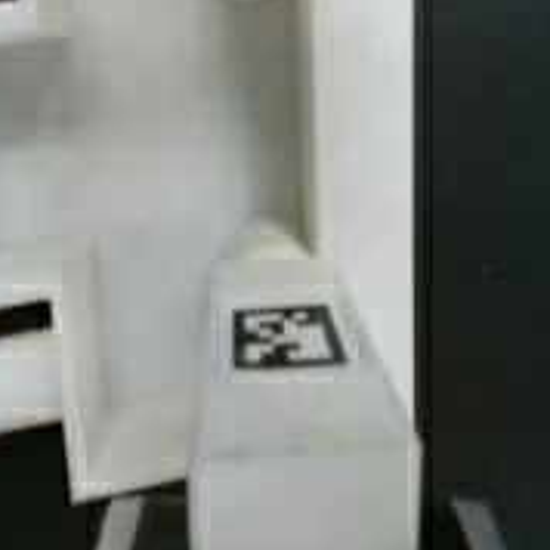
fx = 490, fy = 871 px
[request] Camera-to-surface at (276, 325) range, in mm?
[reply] roughly 87mm
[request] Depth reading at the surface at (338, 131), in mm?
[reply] roughly 119mm
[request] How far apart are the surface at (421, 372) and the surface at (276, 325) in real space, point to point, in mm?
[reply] roughly 90mm
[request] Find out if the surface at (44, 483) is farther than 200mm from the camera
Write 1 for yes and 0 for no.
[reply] 0
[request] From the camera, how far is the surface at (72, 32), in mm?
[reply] roughly 134mm
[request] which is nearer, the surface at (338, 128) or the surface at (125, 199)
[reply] the surface at (338, 128)
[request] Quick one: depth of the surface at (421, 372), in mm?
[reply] roughly 161mm
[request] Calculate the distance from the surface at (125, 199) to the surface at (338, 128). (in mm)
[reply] roughly 64mm
